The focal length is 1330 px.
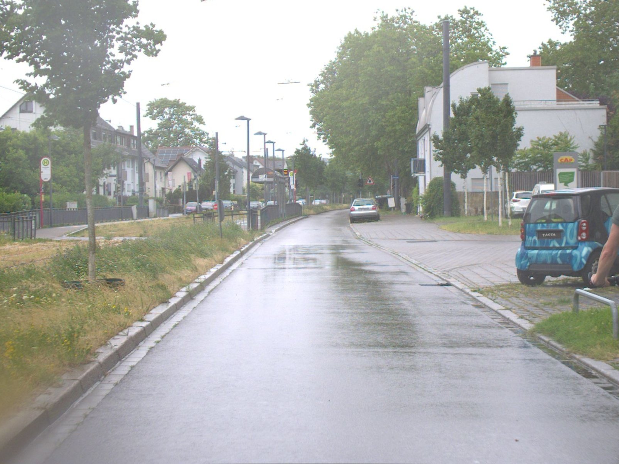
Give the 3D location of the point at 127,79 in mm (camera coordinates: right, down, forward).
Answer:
(-2400, -2002, 17495)

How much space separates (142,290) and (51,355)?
5927 mm

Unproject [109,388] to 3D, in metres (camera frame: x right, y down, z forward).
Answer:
(-1.56, 1.21, 10.34)

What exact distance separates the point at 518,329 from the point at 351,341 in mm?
2363

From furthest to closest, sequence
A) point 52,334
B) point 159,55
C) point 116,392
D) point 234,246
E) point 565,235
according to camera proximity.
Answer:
1. point 234,246
2. point 565,235
3. point 159,55
4. point 52,334
5. point 116,392

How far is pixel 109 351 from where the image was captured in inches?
462

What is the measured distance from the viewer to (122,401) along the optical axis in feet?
32.1

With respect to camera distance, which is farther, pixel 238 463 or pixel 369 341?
pixel 369 341

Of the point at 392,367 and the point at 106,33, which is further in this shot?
the point at 106,33

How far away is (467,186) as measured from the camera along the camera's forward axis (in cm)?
7943

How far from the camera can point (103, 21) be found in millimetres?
17295

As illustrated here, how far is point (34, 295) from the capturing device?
51.4 feet

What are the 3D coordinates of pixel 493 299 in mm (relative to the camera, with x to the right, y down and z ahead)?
(2658, 971, 19165)

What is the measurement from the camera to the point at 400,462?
7683 millimetres

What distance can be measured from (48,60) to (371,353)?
7299mm

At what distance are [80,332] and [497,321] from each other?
6696 millimetres

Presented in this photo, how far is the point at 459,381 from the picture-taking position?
10801 millimetres

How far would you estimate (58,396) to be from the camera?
30.0ft

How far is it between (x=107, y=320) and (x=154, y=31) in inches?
193

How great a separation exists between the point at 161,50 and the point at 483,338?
18.7 feet

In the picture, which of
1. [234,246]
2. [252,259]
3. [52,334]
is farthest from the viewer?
[234,246]

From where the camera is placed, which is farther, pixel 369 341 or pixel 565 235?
pixel 565 235

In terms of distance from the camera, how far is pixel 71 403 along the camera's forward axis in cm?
917
